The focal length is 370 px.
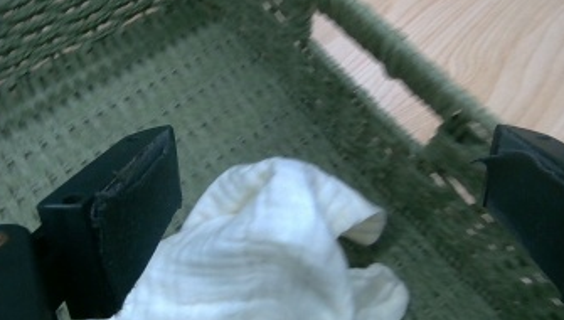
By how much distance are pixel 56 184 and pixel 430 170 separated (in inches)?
8.75

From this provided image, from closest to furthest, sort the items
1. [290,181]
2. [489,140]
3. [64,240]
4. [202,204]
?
[64,240]
[489,140]
[290,181]
[202,204]

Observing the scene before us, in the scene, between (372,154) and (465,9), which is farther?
(465,9)

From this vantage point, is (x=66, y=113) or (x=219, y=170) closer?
(x=219, y=170)

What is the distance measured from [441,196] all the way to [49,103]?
0.263 metres

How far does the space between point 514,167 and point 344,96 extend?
0.114 meters

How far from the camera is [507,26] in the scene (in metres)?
0.282

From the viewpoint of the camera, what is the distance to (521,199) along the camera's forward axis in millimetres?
80

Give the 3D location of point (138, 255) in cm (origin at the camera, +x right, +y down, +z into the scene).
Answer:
(-3.0, 2.0, 8.0)

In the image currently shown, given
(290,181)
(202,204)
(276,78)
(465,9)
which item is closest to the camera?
(290,181)

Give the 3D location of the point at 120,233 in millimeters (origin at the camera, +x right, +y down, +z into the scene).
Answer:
(-31, 14, 73)

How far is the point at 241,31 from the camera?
0.265 metres

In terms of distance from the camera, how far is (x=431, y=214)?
18.8 centimetres

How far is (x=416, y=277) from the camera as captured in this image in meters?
0.203

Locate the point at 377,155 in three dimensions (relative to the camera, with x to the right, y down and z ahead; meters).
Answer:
(0.053, -0.002, 0.198)

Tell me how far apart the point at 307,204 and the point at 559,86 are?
0.762 feet

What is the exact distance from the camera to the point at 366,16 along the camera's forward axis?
0.132 m

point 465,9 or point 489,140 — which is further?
point 465,9

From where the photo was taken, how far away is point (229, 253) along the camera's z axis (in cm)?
16.0

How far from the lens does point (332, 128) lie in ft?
0.746

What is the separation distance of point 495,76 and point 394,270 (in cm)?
16.8

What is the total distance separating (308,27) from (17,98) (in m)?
0.221

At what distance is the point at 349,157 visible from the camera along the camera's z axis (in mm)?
231
